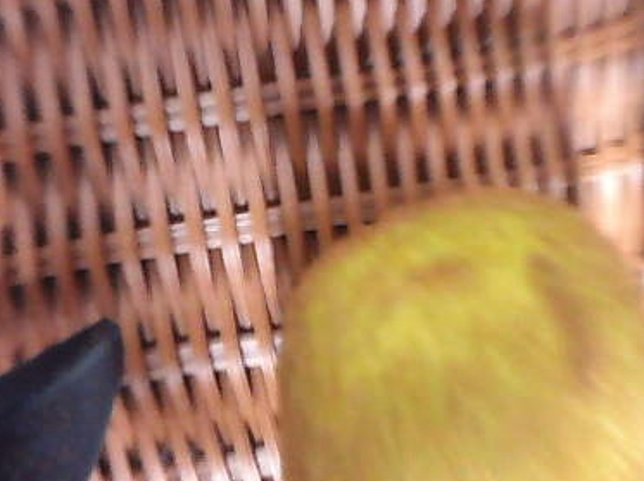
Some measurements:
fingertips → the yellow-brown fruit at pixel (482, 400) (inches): 1
